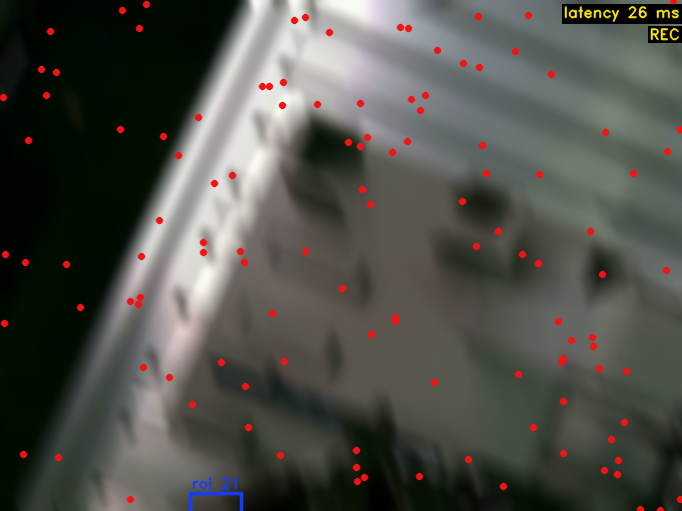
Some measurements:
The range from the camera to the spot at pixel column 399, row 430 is 9.3 inches.
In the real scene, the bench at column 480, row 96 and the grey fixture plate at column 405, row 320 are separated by 5.9 inches, point to point.
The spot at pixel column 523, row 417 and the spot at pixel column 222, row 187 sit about 9.0 inches from each other.
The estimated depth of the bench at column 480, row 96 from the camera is 10.5 inches.
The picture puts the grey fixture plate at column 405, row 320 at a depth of 9.9 inches.
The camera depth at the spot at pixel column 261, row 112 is 10.3 inches.
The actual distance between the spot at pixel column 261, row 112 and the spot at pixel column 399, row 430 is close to 8.1 inches.
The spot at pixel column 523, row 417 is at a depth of 9.9 inches.
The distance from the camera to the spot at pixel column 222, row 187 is 10.2 inches.
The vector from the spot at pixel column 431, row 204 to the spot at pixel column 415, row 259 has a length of 1.3 inches.
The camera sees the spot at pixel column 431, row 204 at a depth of 10.0 inches.
